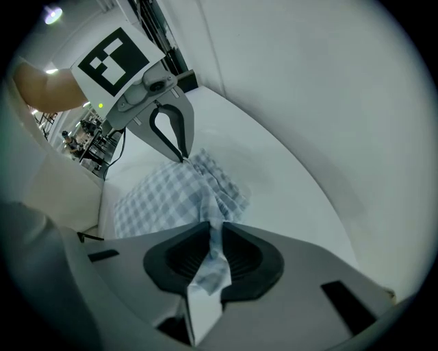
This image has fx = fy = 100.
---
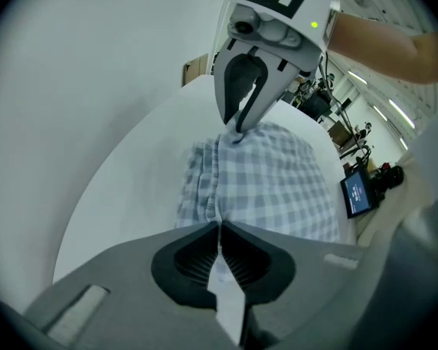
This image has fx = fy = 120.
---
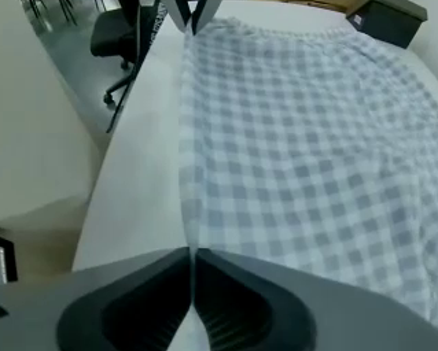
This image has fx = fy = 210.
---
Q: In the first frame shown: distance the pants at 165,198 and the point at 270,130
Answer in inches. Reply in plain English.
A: Straight-line distance, the pants at 165,198 to the point at 270,130: 15.0 in.
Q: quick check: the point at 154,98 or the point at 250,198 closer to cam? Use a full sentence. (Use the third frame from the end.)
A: The point at 154,98 and the point at 250,198 differ in depth, and the closer of them is the point at 154,98.
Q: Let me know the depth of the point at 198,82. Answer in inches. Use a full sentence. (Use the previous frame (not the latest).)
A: The scene depth at the point at 198,82 is 11.8 in.
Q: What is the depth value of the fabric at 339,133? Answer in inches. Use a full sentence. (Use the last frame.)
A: From where the picture was taken, the fabric at 339,133 is about 8.3 in away.
